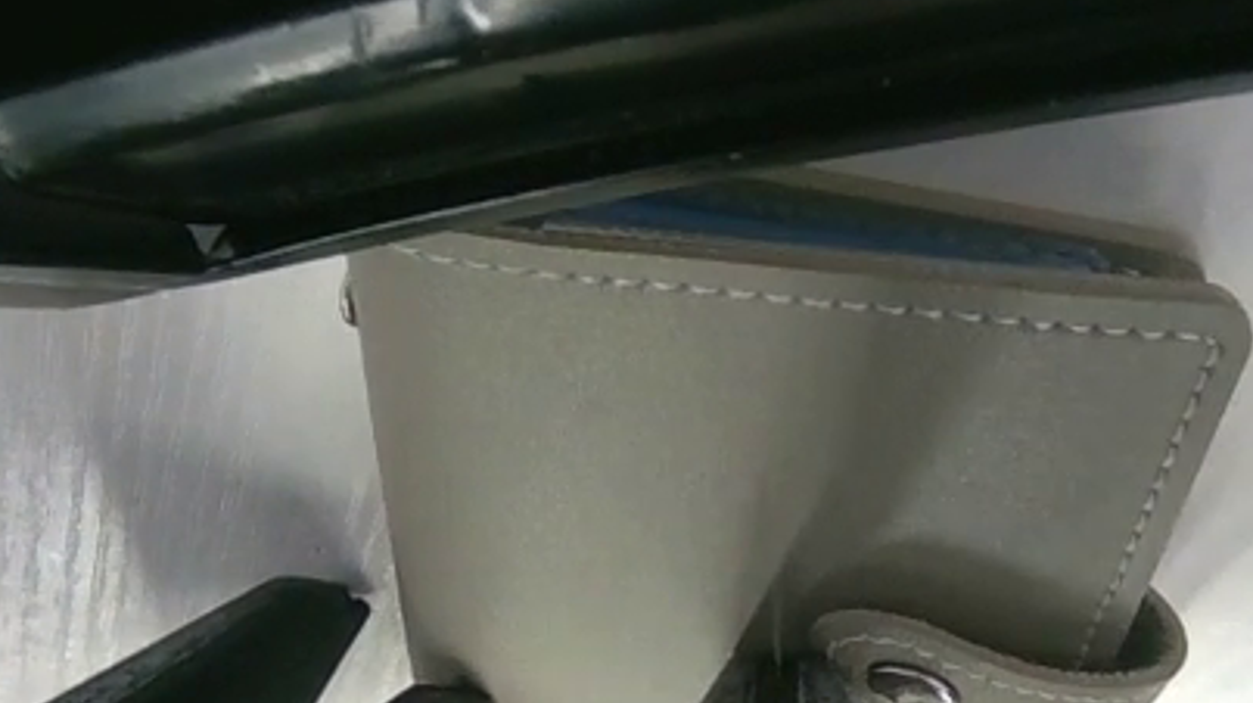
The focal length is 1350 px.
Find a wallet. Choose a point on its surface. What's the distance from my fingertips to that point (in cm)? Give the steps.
Where the fingertips would meet: at (771, 679), depth ~ 15.0 cm
Wallet: at (797, 412), depth ~ 12.6 cm
Forward = object depth - fingertip depth = 12.6 - 15.0 = -2.4 cm
Right of the fingertips ~ 0.3 cm
Down from the fingertips ~ -2.8 cm
Total distance = sqrt(forward**2 + right**2 + down**2) = sqrt((-2.4)**2 + 0.3**2 + (-2.8)**2) = 3.7 cm
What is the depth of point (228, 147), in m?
0.075
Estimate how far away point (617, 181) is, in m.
0.084
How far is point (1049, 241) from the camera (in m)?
0.119
